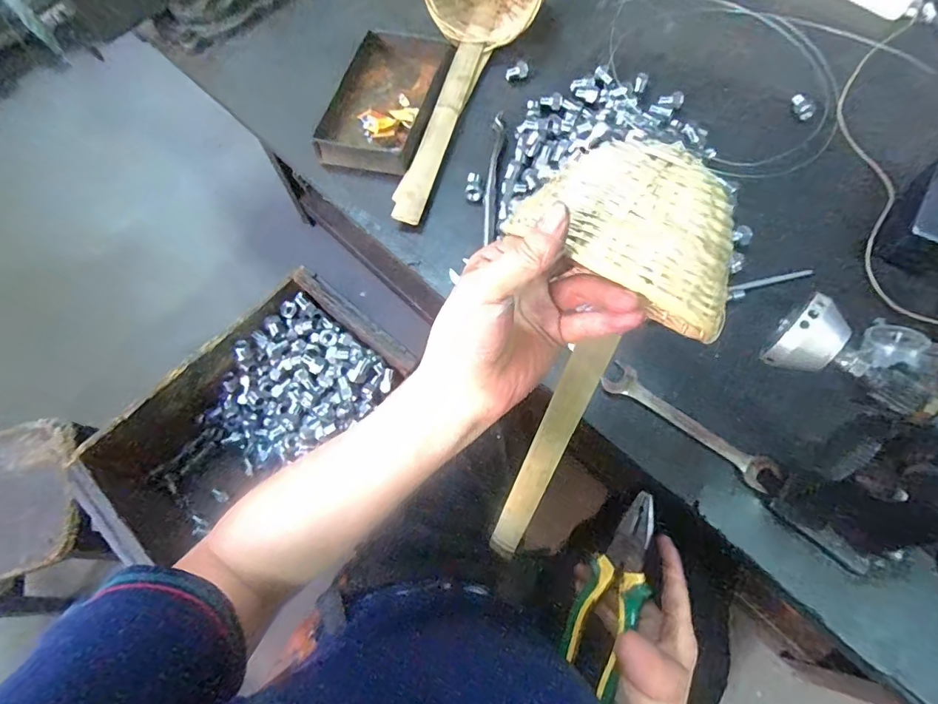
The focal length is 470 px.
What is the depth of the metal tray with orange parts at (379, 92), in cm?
65.5
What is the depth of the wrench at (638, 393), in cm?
44.6
